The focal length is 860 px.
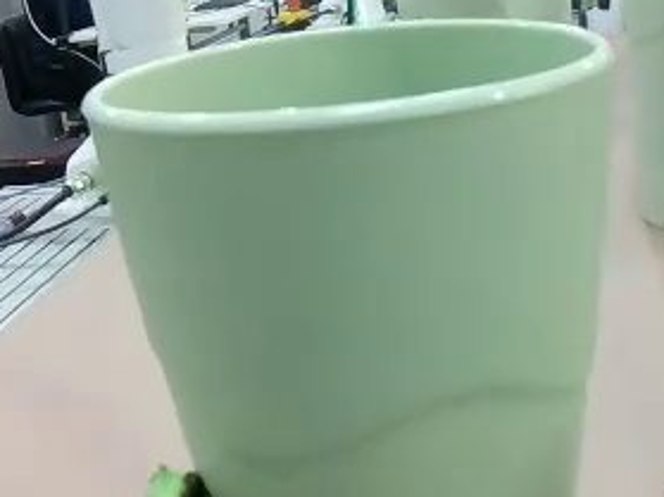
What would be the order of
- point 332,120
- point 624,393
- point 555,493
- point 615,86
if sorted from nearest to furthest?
point 332,120
point 555,493
point 624,393
point 615,86

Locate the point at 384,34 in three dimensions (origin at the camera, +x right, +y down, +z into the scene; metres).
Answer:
(0.011, -0.045, 0.174)

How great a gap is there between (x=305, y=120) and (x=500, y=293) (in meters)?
0.035

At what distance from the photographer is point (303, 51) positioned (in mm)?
176

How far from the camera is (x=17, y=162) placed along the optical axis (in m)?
2.454

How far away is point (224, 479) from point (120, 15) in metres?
0.900

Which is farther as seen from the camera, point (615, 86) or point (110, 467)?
point (615, 86)

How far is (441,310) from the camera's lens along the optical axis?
10.7cm

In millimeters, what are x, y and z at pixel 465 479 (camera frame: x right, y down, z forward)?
(19, 34, 121)

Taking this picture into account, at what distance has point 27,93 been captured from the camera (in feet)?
9.936

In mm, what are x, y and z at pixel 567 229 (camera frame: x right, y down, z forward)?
(33, -3, 115)

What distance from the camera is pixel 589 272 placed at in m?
0.124

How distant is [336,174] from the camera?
0.323 feet

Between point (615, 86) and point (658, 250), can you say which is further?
point (615, 86)

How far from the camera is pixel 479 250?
0.348ft

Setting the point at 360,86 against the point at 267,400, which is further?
the point at 360,86

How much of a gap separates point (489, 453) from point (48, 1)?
3.170 meters

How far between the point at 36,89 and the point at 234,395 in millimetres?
3132

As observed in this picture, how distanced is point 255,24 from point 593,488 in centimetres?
253.8

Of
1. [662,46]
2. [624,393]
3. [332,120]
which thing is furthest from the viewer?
[662,46]

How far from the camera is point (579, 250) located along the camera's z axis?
4.67 inches

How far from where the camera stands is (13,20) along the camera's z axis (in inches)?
113.56
